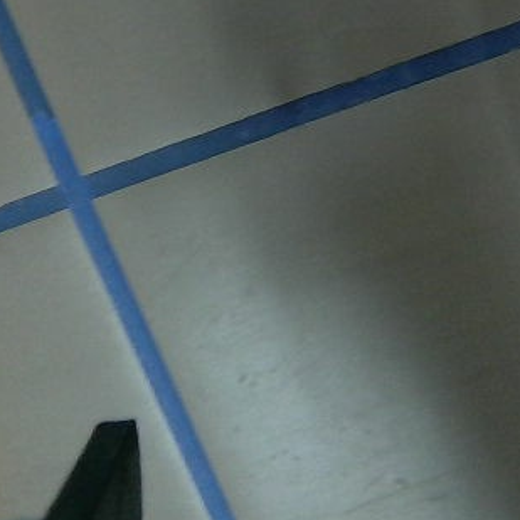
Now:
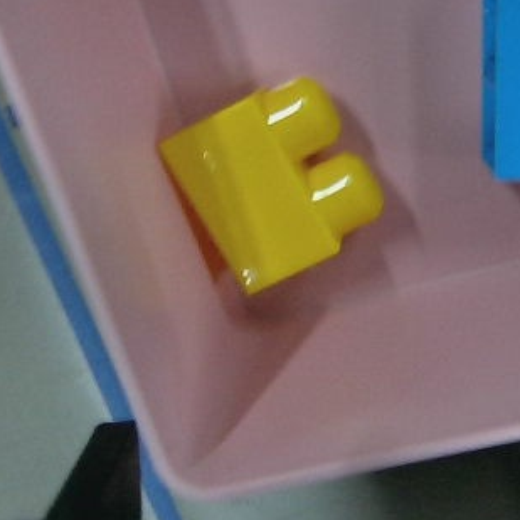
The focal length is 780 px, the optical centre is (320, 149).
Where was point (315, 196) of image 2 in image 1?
out of view
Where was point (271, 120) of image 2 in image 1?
out of view
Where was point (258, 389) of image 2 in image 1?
out of view
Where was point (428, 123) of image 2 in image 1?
out of view
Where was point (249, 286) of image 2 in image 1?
out of view
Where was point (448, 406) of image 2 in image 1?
out of view
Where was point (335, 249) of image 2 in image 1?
out of view
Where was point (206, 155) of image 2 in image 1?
out of view
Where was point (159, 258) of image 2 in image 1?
out of view
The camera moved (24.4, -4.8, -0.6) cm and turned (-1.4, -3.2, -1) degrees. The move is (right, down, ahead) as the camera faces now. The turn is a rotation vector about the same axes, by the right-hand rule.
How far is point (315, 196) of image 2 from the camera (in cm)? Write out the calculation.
Same point in image 1: out of view, so can't triangulate
Depth by eye ≈ 26.8 cm
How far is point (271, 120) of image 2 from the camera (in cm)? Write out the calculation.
Same point in image 1: out of view, so can't triangulate
Depth by eye ≈ 26.4 cm
